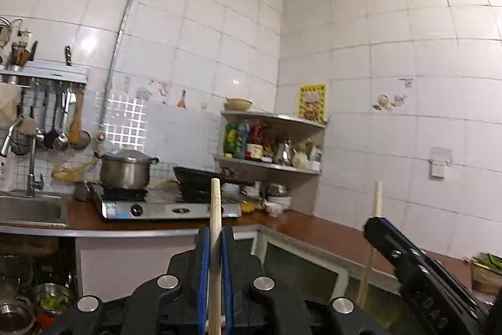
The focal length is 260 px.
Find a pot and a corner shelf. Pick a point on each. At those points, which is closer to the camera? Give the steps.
Pot: pixel (126, 170), depth ≈ 108.4 cm
Corner shelf: pixel (273, 139), depth ≈ 181.0 cm
Compare the depths: 108.4 < 181.0
Answer: pot
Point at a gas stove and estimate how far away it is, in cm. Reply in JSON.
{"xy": [165, 209], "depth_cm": 109.7}
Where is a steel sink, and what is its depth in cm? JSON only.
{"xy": [12, 207], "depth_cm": 84.2}
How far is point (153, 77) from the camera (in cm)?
148.2
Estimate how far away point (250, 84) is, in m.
1.92
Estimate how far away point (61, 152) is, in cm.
120.1
